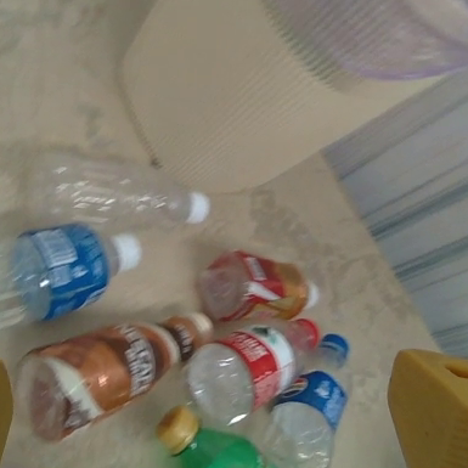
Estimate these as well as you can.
From the fingertips, the distance to the white-capped bottle at column 73, row 186 comes to 30.4 cm.
